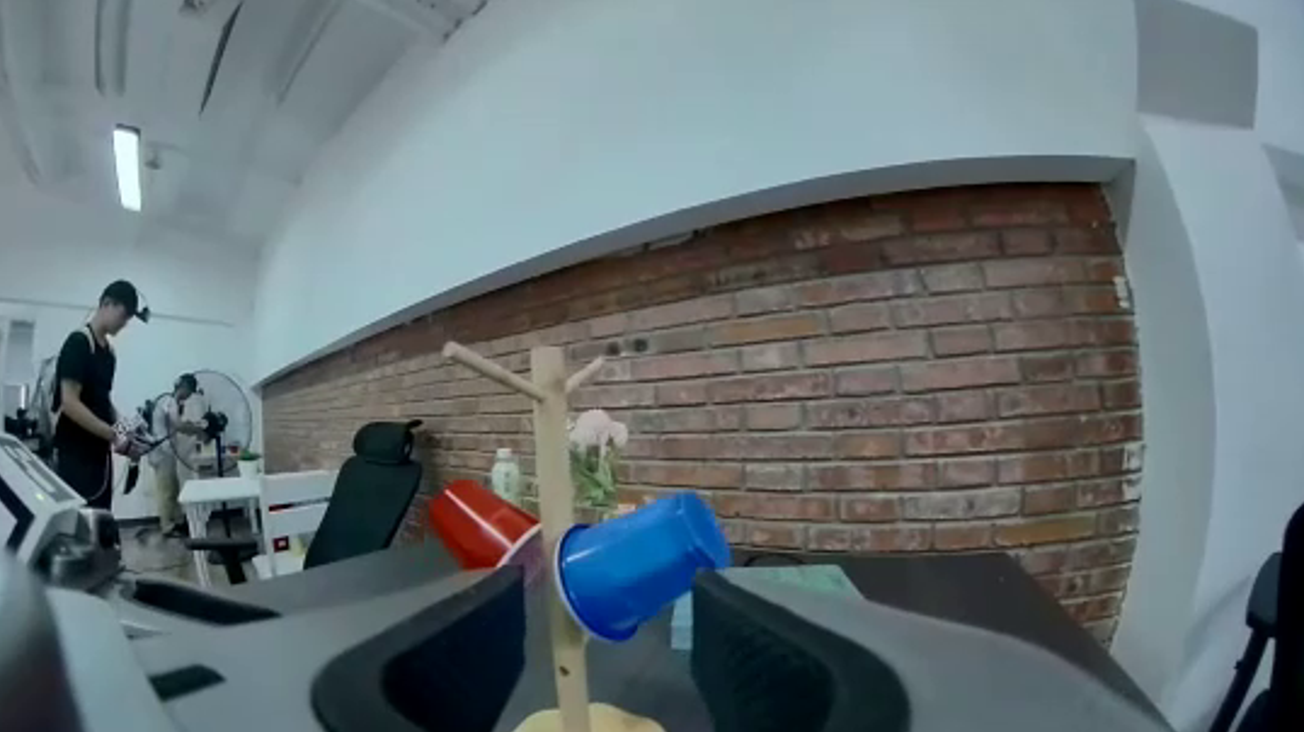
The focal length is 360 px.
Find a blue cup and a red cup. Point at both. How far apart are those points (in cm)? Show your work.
Blue cup: pixel (624, 568), depth ≈ 17.5 cm
Red cup: pixel (483, 529), depth ≈ 22.2 cm
Gap in the image plane ≈ 8.8 cm
Depth gap = 22.2 - 17.5 = 4.7 cm
Straight-line distance = √(gap in the image plane² + depth gap²) = √(8.8² + 4.7²) = 10.0 cm
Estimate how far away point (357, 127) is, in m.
1.685
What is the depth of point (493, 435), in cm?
108.5
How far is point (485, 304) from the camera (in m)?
1.119
